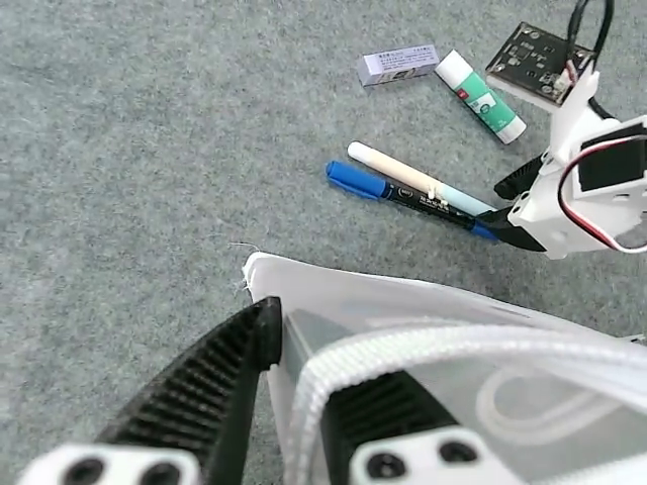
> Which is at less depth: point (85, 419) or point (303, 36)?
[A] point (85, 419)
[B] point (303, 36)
A
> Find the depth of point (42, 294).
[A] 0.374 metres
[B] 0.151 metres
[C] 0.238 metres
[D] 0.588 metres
C
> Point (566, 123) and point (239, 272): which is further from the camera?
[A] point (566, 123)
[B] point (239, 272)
B
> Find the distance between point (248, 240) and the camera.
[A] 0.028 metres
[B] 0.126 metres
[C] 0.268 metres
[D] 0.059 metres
C
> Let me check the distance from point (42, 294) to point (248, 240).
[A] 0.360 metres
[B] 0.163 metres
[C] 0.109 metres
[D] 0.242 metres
C
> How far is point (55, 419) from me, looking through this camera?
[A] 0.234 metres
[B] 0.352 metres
A
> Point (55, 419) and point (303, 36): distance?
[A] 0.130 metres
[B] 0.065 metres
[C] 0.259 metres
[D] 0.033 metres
C
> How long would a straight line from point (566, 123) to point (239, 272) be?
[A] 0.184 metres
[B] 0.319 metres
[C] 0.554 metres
A
